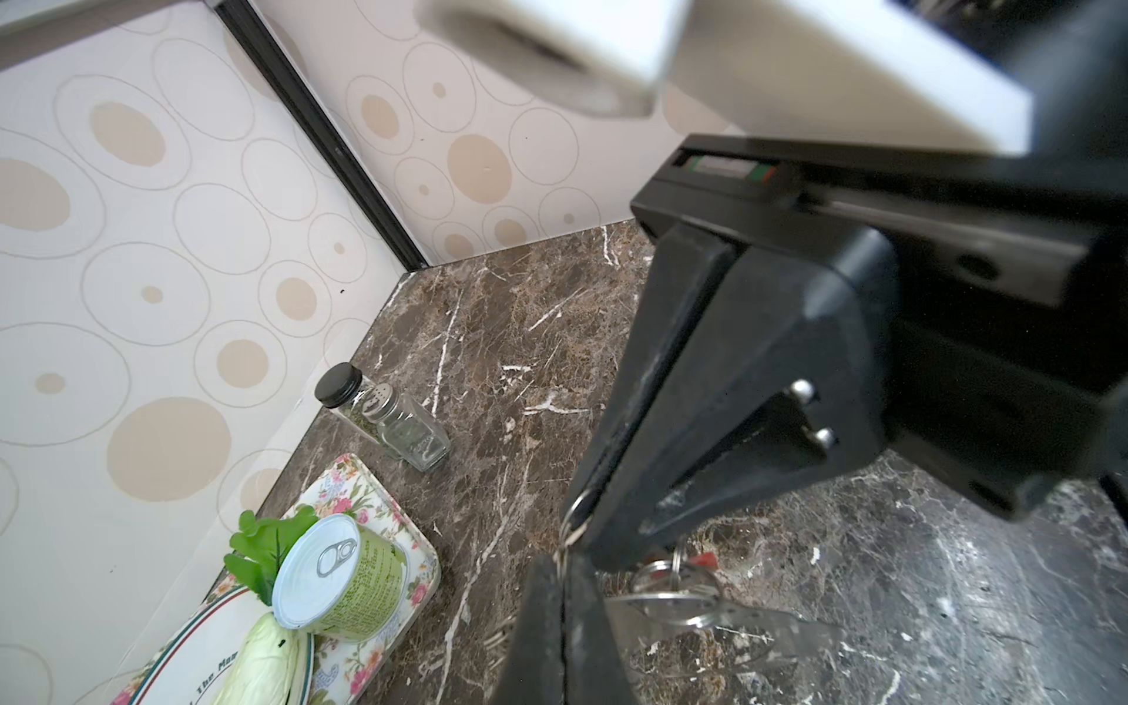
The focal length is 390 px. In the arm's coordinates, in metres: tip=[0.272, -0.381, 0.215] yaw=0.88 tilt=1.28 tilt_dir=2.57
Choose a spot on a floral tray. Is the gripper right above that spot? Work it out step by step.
Floral tray: at (346, 490)
Going straight down, the gripper lands at: (687, 696)
Error right in the image ≈ -0.319 m
Error up in the image ≈ 0.176 m
Image right, in the arm's axes = (cos(yaw), sin(yaw)) = (cos(0.88), sin(0.88)) = (0.637, 0.771)
Image up, in the arm's axes = (-sin(yaw), cos(yaw)) = (-0.771, 0.637)
Move = error right · image right + error up · image up = -0.319 · (0.637, 0.771) + 0.176 · (-0.771, 0.637) = (-0.339, -0.134) m
Goal = tip + move = (0.272, -0.381) + (-0.339, -0.134) = (-0.067, -0.515) m
Length of the move = √((-0.339)² + (-0.134)²) = 0.365 m
Lined up (within 0.02 m)? 0.365 ≥ 0.02, so no
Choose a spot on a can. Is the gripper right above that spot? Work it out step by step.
Can: at (338, 596)
Going straight down, the gripper lands at: (687, 696)
Error right in the image ≈ -0.220 m
Error up in the image ≈ 0.056 m
Image right, in the arm's axes = (cos(yaw), sin(yaw)) = (cos(0.88), sin(0.88)) = (0.637, 0.771)
Image up, in the arm's axes = (-sin(yaw), cos(yaw)) = (-0.771, 0.637)
Move = error right · image right + error up · image up = -0.220 · (0.637, 0.771) + 0.056 · (-0.771, 0.637) = (-0.183, -0.134) m
Goal = tip + move = (0.272, -0.381) + (-0.183, -0.134) = (0.089, -0.515) m
Length of the move = √((-0.183)² + (-0.134)²) = 0.227 m
Lined up (within 0.02 m)? 0.227 ≥ 0.02, so no
